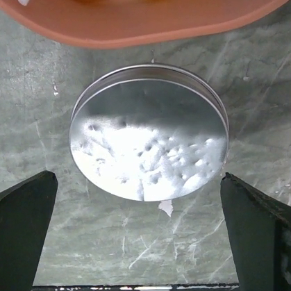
What's the actual width across the round lid at 148,132? [cm]
Answer: 8 centimeters
Range to the round lid at 148,132? [cm]
Answer: 15 centimeters
